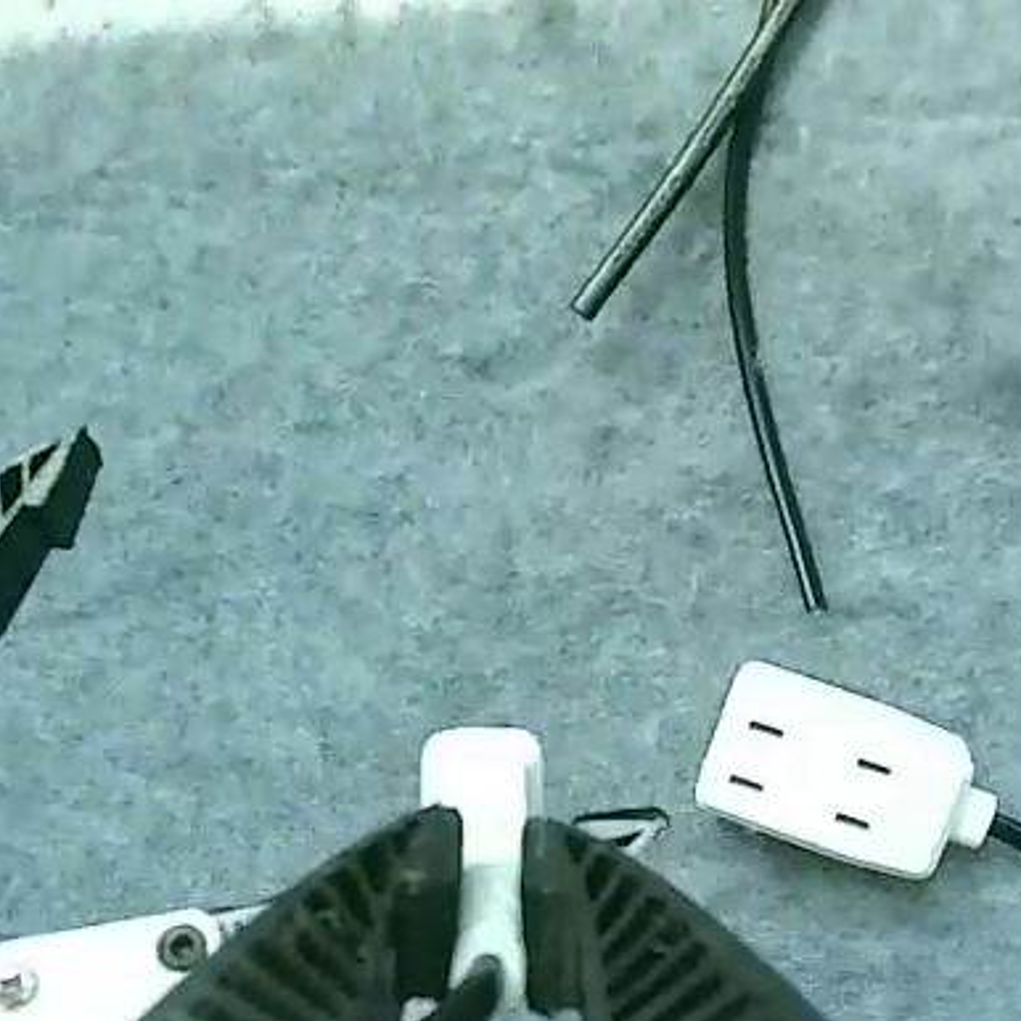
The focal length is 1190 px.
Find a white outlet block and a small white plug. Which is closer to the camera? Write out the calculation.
White outlet block: pixel (839, 773), depth ≈ 22.9 cm
Small white plug: pixel (482, 773), depth ≈ 15.3 cm
Depths: 15.3 < 22.9
Answer: small white plug
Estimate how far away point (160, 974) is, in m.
0.136
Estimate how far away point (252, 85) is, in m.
0.254
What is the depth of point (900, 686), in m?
0.243
